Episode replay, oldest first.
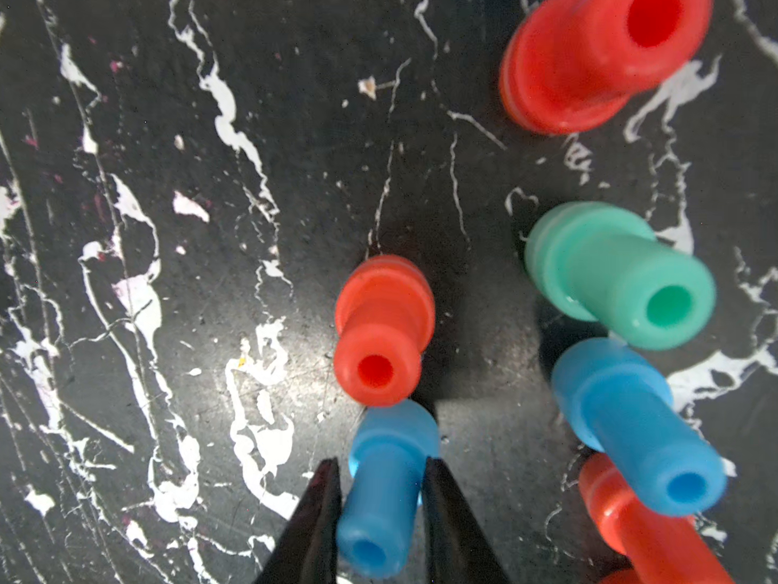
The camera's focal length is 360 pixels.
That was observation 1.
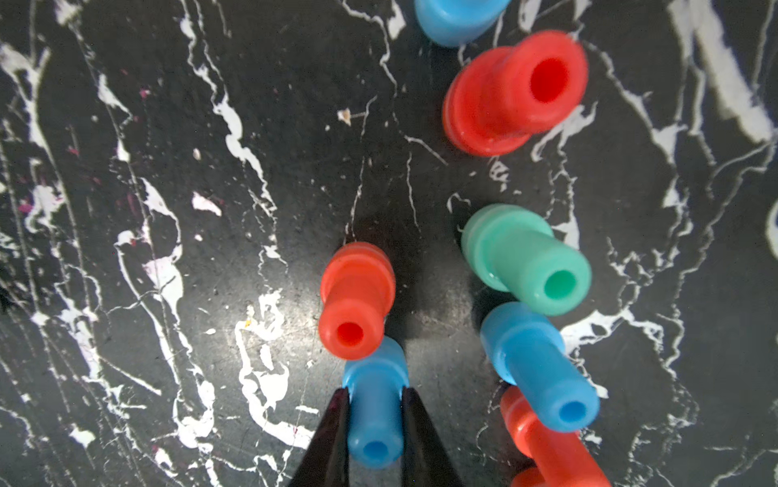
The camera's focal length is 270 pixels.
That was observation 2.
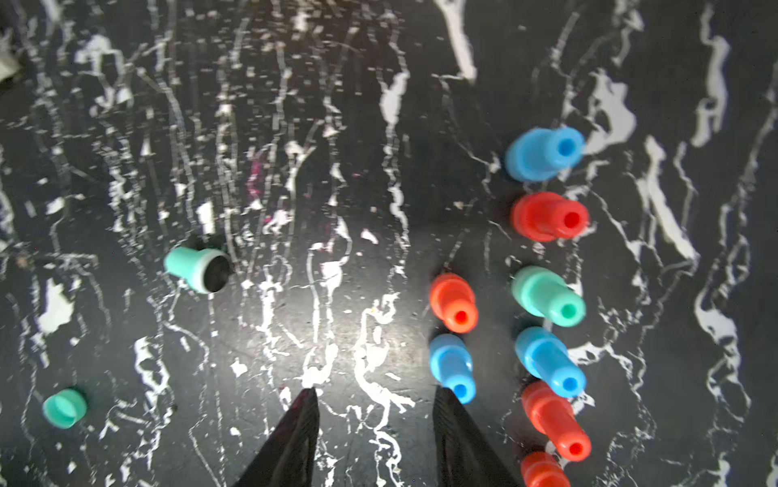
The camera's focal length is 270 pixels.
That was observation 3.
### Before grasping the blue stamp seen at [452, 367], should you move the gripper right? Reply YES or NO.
YES

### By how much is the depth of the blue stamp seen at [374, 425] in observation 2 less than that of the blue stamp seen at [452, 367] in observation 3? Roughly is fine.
7 centimetres

